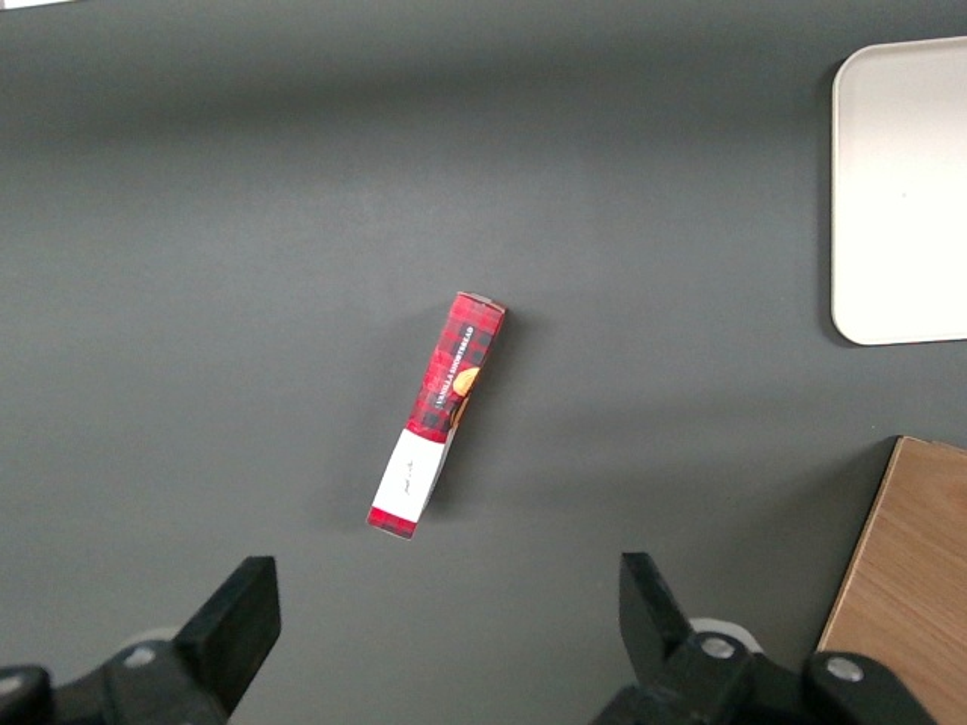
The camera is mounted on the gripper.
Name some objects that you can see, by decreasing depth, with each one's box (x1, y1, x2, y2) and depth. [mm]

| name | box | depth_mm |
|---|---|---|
| white plastic tray | [831, 38, 967, 344] | 520 |
| red plaid shortbread box | [367, 292, 506, 539] | 479 |

